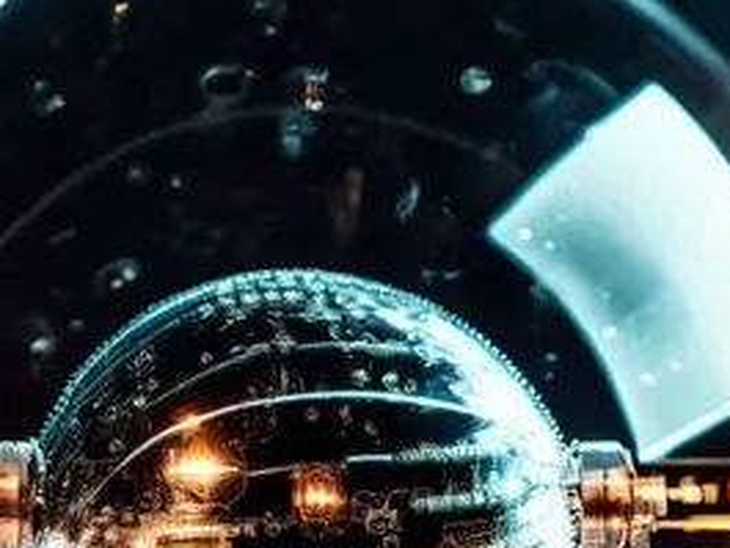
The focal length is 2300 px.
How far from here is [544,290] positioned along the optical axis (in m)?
0.49

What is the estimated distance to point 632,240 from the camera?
0.49 metres

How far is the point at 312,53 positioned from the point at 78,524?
0.37 ft

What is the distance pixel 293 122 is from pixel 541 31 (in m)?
0.06

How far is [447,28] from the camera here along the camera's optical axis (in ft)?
1.62

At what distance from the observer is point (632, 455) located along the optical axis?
49 cm

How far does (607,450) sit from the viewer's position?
495 mm

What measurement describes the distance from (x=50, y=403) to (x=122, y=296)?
1.1 inches

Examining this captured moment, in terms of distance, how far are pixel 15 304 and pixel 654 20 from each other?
0.50ft

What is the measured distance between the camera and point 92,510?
459mm

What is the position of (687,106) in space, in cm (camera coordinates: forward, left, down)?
(50, -7, -4)

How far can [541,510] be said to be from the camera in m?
0.47

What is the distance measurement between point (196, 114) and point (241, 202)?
0.02 m

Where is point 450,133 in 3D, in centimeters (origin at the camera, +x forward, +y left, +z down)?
(49, -2, -3)

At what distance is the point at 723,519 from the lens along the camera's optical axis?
50cm

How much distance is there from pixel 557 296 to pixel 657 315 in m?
0.02

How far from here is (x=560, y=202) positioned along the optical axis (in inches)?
19.2

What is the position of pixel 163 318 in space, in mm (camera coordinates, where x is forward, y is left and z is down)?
(492, 43, 9)
